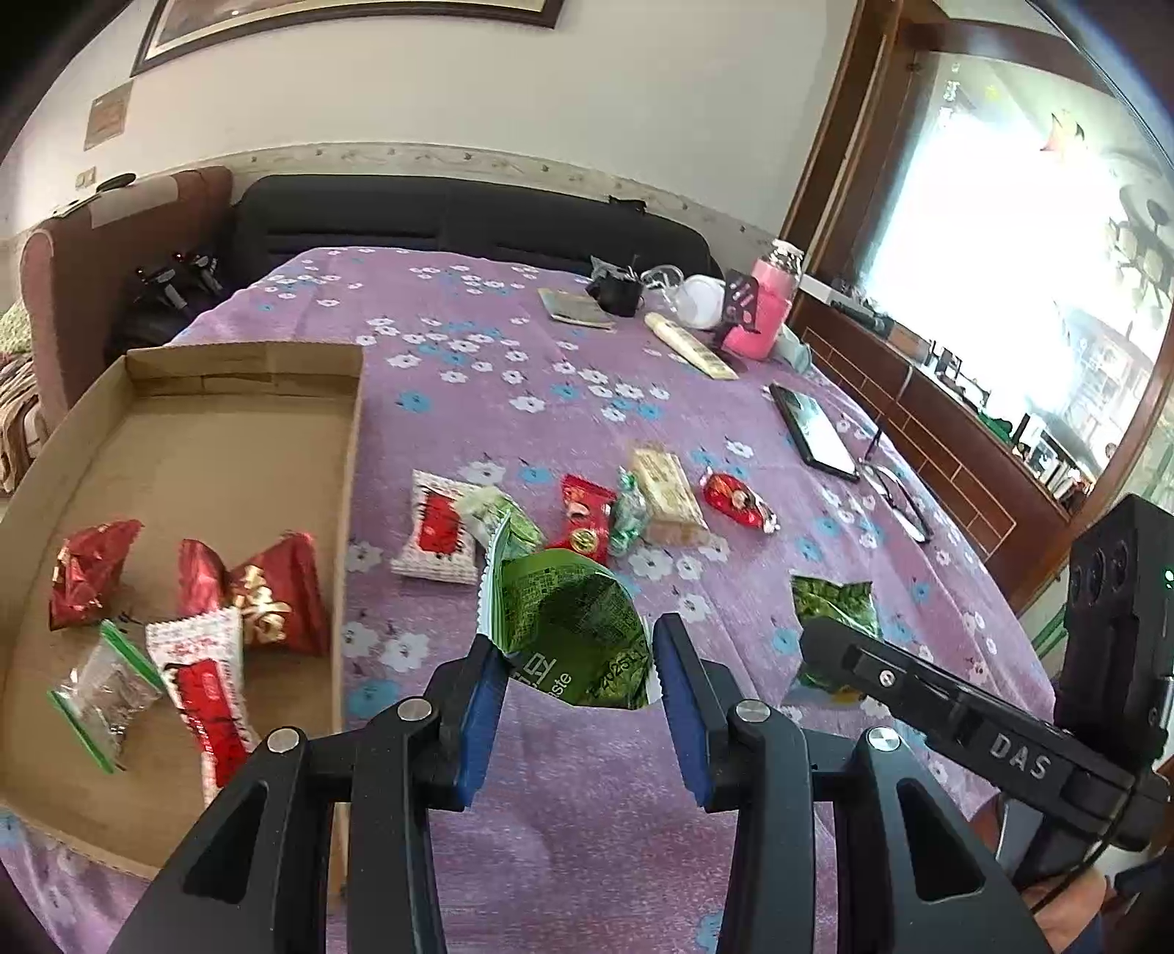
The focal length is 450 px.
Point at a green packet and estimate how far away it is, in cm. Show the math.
Location: (572, 637)
Endpoints: (544, 691), (592, 561)
Span in the image = sqrt((592 - 544)^2 + (691 - 561)^2) = 139 px
Actual span ≈ 3.4 cm
Depth = focal length * actual span / span in the image = 450 * 3.4 / 139 = 11.0 cm
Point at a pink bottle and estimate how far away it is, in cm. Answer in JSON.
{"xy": [780, 269], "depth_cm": 53.2}
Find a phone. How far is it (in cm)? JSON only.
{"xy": [821, 448], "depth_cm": 42.4}
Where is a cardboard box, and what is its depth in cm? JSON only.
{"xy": [221, 445], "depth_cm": 20.9}
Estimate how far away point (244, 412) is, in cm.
23.5
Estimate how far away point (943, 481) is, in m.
0.837
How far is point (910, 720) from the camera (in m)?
0.105
